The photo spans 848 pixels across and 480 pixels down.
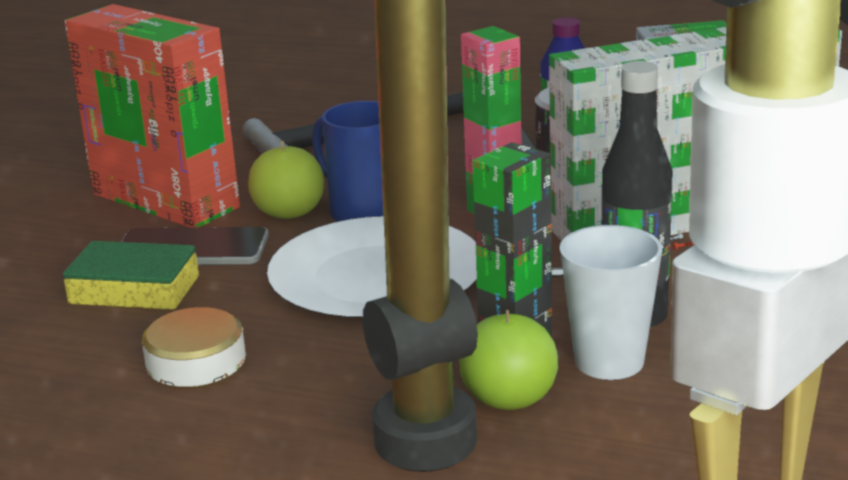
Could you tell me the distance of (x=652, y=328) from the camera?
123.1 centimetres

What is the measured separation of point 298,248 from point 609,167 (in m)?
0.345

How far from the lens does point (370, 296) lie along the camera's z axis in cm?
129.9

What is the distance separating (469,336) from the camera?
3.373ft

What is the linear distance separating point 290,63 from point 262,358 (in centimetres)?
77.8

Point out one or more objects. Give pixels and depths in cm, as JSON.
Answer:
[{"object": "box", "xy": [489, 95], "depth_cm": 137.1}, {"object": "phone", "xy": [209, 242], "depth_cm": 140.8}]

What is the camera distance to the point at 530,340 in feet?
3.588

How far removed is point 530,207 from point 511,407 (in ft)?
0.524

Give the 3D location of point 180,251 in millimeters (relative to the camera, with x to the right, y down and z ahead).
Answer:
(-231, 11, 1336)

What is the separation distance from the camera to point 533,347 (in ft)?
3.582

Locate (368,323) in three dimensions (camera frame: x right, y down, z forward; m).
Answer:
(-0.041, 0.062, 1.042)

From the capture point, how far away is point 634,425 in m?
1.099

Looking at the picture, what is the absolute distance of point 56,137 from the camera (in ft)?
5.601

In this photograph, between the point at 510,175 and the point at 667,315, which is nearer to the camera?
the point at 510,175

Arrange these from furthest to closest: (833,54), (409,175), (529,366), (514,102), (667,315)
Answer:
1. (514,102)
2. (667,315)
3. (529,366)
4. (409,175)
5. (833,54)

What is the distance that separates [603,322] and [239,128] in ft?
2.338

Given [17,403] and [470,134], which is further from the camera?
[470,134]

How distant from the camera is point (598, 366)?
1156 millimetres
